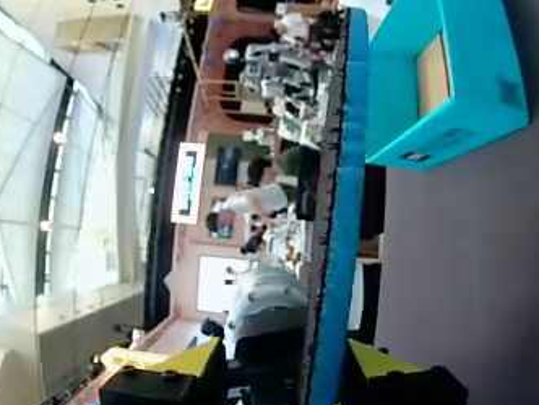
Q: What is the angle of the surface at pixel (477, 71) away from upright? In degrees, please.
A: 0
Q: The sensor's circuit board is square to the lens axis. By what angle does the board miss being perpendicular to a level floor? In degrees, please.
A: 2
